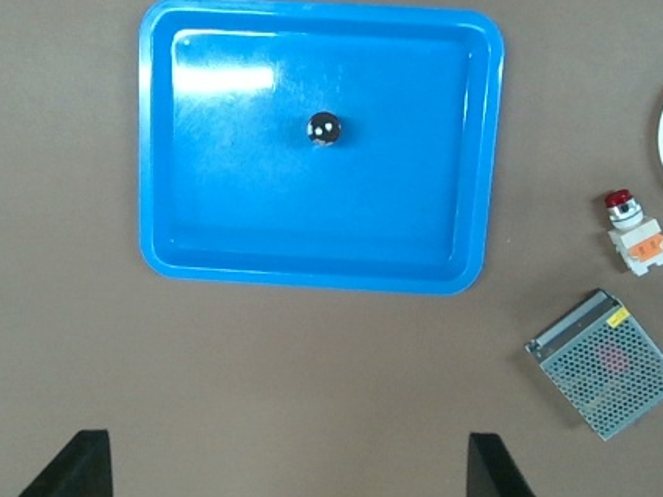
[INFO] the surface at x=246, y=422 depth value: 65.7 cm
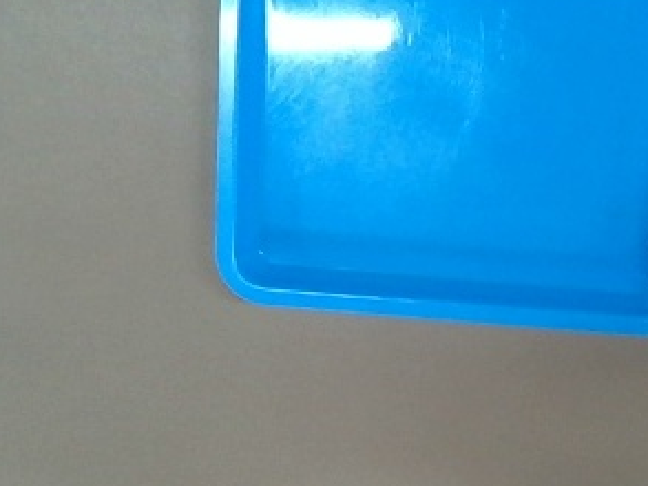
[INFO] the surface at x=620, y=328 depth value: 56.9 cm
